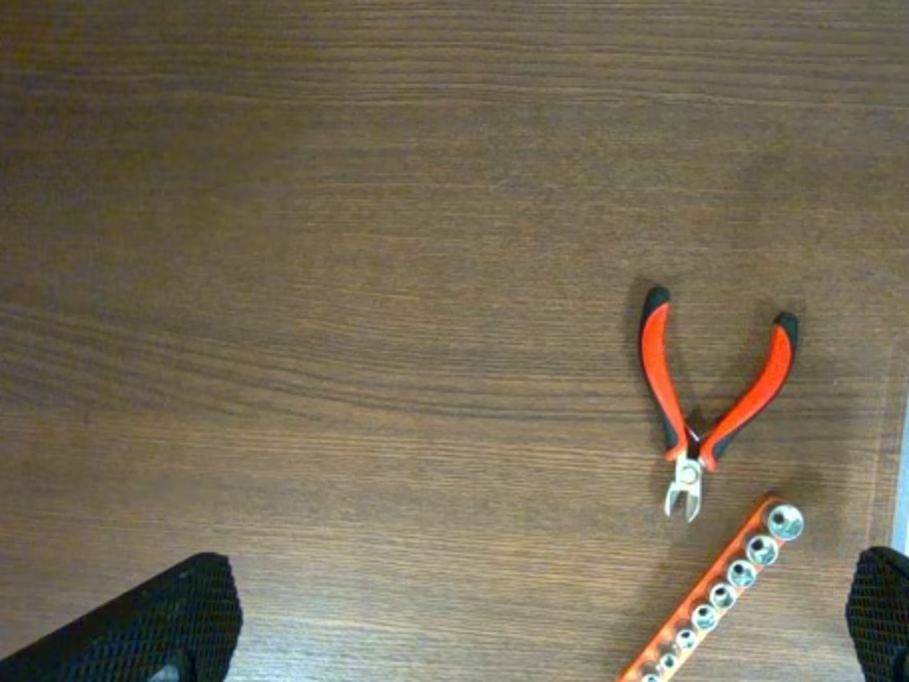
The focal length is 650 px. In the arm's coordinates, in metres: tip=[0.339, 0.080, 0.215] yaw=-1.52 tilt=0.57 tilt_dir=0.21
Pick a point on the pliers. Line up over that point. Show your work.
Pliers: at (694, 453)
Where the gripper would land: (590, 471)
Error right in the image ≈ 0.050 m
Error up in the image ≈ 0.009 m
Image right, in the arm's axes = (cos(yaw), sin(yaw)) = (cos(-1.52), sin(-1.52)) = (0.051, -0.999)
Image up, in the arm's axes = (-sin(yaw), cos(yaw)) = (0.999, 0.051)
Move = error right × image right + error up × image up = 0.050 × (0.051, -0.999) + 0.009 × (0.999, 0.051) = (0.012, -0.049) m
New position = tip + move = (0.339, 0.080) + (0.012, -0.049) = (0.351, 0.031) m
Distance to move = √(0.012² + (-0.049)²) = 0.050 m
Lined up before the move (within 0.02 m)? 0.050 ≥ 0.02, so no
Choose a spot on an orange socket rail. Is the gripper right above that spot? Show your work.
Orange socket rail: at (774, 525)
Where the gripper would land: (590, 471)
Error right in the image ≈ 0.085 m
Error up in the image ≈ -0.022 m
Image right, in the arm's axes = (cos(yaw), sin(yaw)) = (cos(-1.52), sin(-1.52)) = (0.051, -0.999)
Image up, in the arm's axes = (-sin(yaw), cos(yaw)) = (0.999, 0.051)
Move = error right × image right + error up × image up = 0.085 × (0.051, -0.999) + (-0.022) × (0.999, 0.051) = (-0.018, -0.086) m
New position = tip + move = (0.339, 0.080) + (-0.018, -0.086) = (0.321, -0.006) m
Distance to move = √((-0.018)² + (-0.086)²) = 0.088 m
Lined up (within 0.02 m)? 0.088 ≥ 0.02, so no
